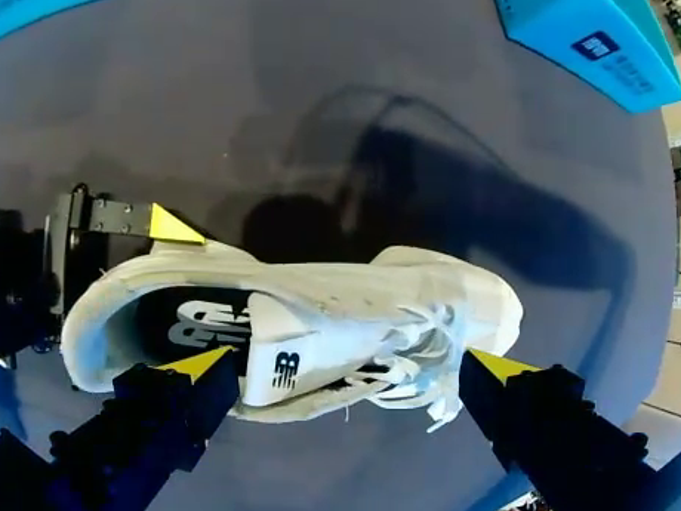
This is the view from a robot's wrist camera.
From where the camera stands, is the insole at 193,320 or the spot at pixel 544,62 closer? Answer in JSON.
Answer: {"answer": "insole at 193,320"}
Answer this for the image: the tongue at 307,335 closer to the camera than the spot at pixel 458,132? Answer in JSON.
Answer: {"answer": true}
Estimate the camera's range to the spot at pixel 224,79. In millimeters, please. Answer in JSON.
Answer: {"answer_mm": 200}
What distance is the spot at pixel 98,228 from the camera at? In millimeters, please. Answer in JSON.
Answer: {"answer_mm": 150}
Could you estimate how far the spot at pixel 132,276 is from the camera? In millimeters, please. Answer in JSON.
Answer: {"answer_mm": 114}
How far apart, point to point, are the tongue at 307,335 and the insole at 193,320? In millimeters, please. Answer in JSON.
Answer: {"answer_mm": 91}
